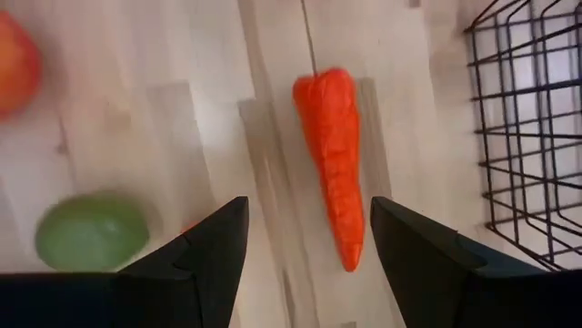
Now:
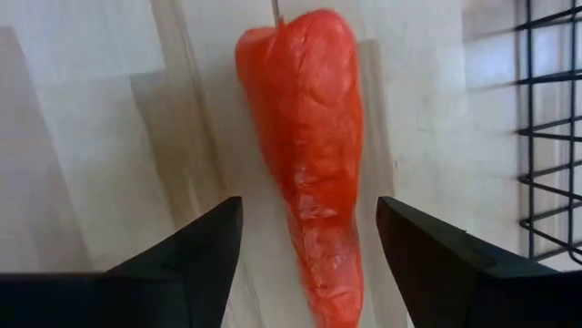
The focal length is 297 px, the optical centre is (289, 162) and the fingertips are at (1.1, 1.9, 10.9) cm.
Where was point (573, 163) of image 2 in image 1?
[521, 154]
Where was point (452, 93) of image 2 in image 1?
[425, 106]
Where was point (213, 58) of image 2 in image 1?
[280, 91]
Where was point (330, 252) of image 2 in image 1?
[345, 207]
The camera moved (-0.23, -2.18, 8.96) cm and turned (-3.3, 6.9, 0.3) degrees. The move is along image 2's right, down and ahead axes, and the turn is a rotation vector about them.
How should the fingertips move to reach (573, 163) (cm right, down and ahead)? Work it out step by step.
Same point in image 1: (521, 154)
Lens distortion: small
Corrected for the turn = (521, 154) rotated by (3.3, -6.9, -0.3) degrees = (469, 137)
Shift in x = 469 - 573 = -104 px
Pixels from centre = 469 - 289 = 180 px
Depth = (focal length × move right - pixels from centre × move ahead) / shift = (297 × (-0.23) - 180 × 8.96) / (-104) = (-68.31 - 1612.8) / (-104) = -1681.11 / (-104) = 16.2 cm
Right of the camera ≈ 15.8 cm
Down from the camera ≈ 0.1 cm
Offset = (right, down, depth) - fingertips = (15.8, 0.1, 16.2) - (1.1, 1.9, 10.9) = (14.7, -1.8, 5.3) cm
Would the fingertips close on that exact spot? no
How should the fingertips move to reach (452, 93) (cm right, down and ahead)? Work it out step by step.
Same point in image 1: (425, 106)
Lens distortion: small
Corrected for the turn = (425, 106) rotated by (3.3, -6.9, -0.3) degrees = (385, 90)
Shift in x = 385 - 452 = -67 px
Pixels from centre = 385 - 289 = 96 px
Depth = (focal length × move right - pixels from centre × move ahead) / shift = (297 × (-0.23) - 96 × 8.96) / (-67) = (-68.31 - 860.16) / (-67) = -928.47 / (-67) = 13.9 cm
Right of the camera = (x - centre x) × depth / focal length = (452 - 289) × 13.9 / 297 = 7.6 cm
Down from the camera = (y - centre y) × depth / focal length = (93 - 162) × 13.9 / 297 = -3.2 cm
Offset = (right, down, depth) - fingertips = (7.6, -3.2, 13.9) - (1.1, 1.9, 10.9) = (6.5, -5.1, 3.0) cm
Would the fingertips close on that exact spot? no
